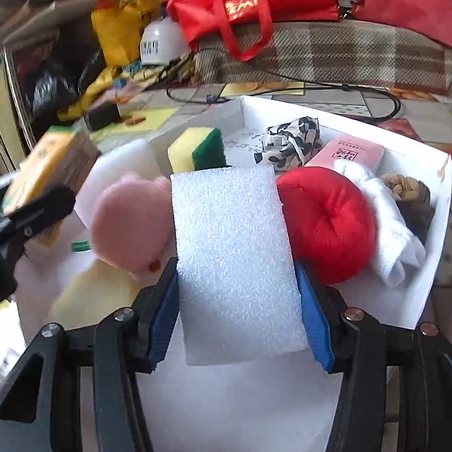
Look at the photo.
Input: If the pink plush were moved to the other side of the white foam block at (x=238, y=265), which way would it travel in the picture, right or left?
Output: Right.
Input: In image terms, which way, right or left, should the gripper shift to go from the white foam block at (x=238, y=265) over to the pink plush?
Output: Left.
